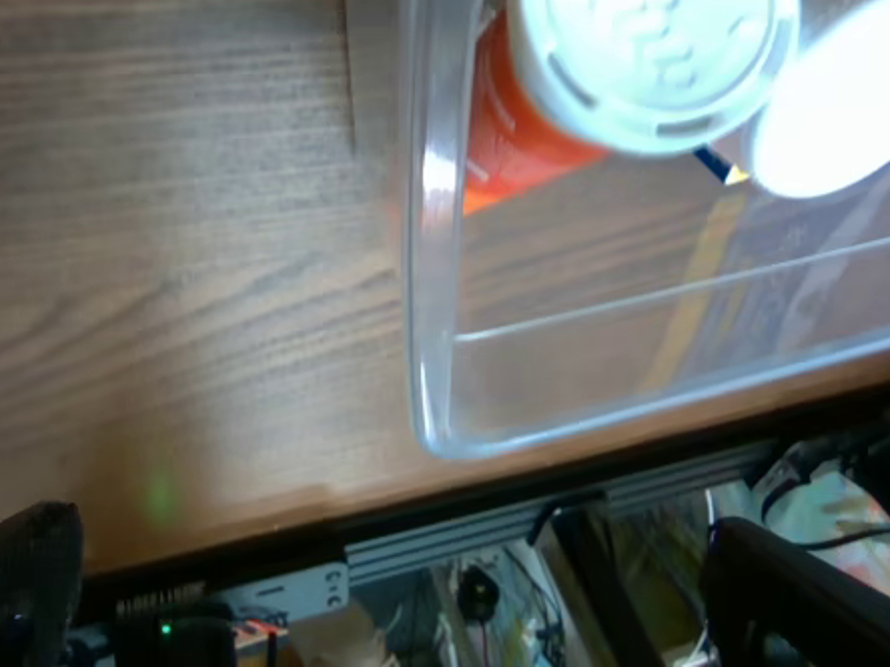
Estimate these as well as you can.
The container at column 648, row 289 lies to the gripper's right.
The container at column 648, row 289 has a depth from the camera of 30 cm.
